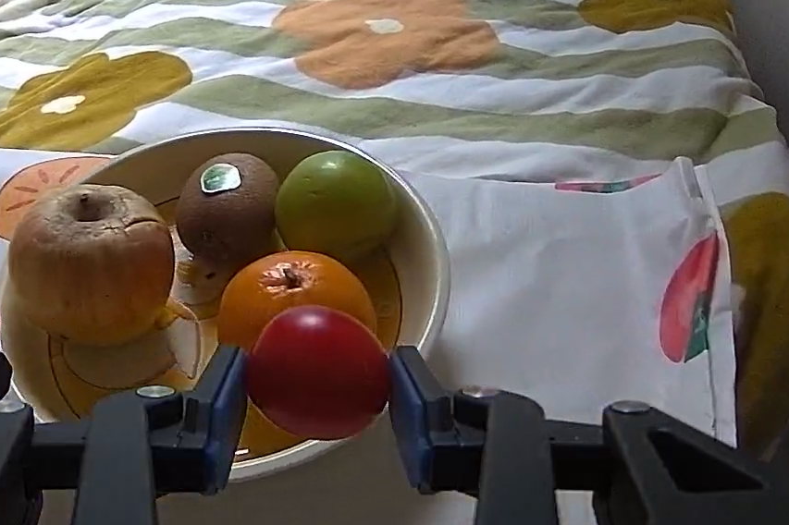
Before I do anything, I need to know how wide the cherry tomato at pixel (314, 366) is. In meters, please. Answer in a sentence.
My estimate is 0.029 meters.
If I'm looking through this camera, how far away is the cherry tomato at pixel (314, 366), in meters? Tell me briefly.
Depth: 0.133 meters.
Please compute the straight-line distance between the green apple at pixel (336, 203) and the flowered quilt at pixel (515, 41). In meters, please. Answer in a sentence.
My estimate is 0.623 meters.
